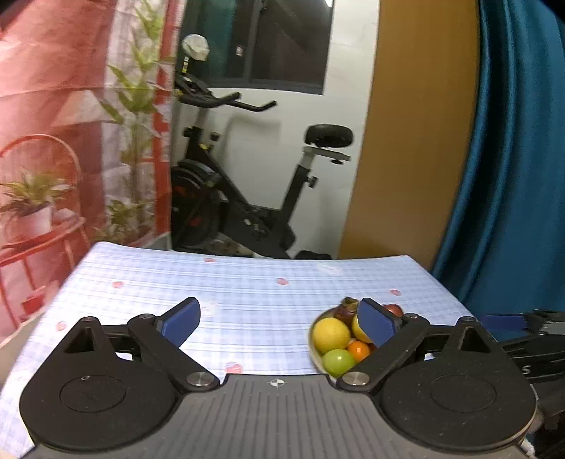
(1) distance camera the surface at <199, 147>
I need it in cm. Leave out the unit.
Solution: 122.0
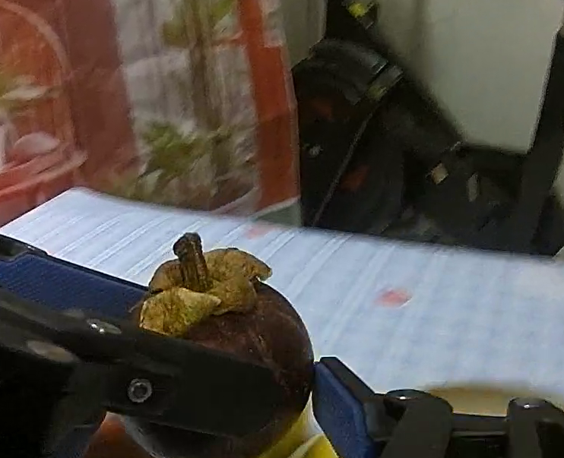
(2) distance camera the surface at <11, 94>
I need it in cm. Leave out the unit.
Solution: 92.8
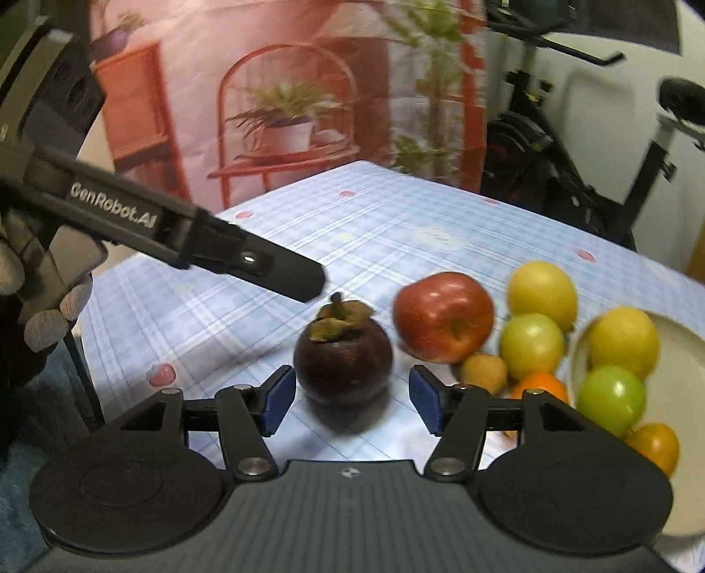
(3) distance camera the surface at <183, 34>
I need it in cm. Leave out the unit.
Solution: 58.6
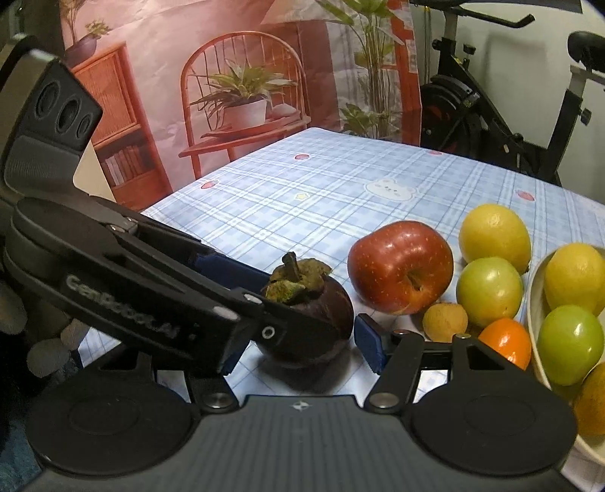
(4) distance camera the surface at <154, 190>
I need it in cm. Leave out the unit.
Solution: 85.9
